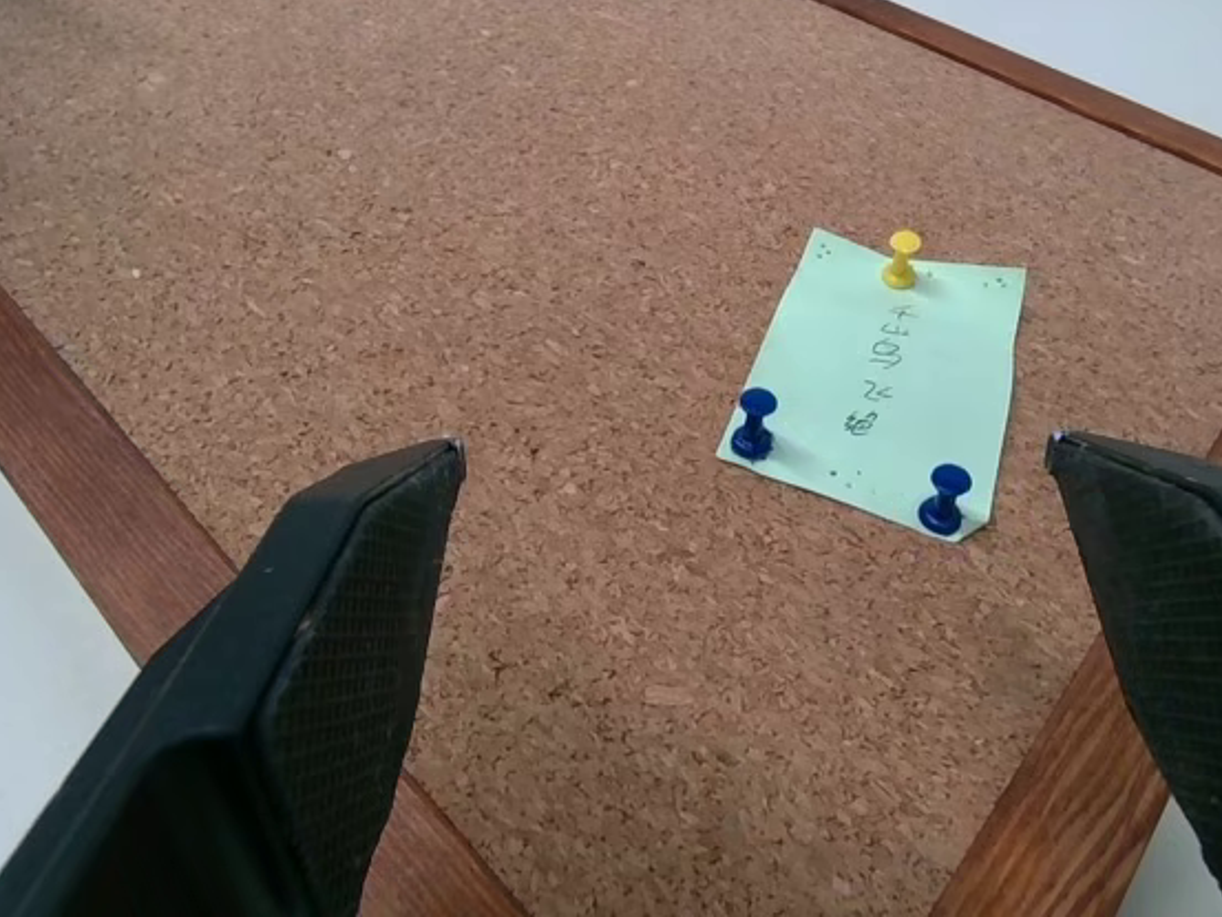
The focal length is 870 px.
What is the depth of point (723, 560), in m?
0.161
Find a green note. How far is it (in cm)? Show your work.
Position in the image: (882, 390)
Edge pixels: (767, 327), (1008, 414)
Apparent size = √((1008 − 767)² + (414 − 327)²) = 256 px
Real size ≈ 5.7 cm
Depth = focal length × real size / apparent size = 870 × 5.7 / 256 = 19.4 cm
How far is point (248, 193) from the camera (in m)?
0.225
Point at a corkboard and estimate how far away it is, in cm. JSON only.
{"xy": [418, 191], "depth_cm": 23.1}
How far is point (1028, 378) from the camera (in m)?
0.201
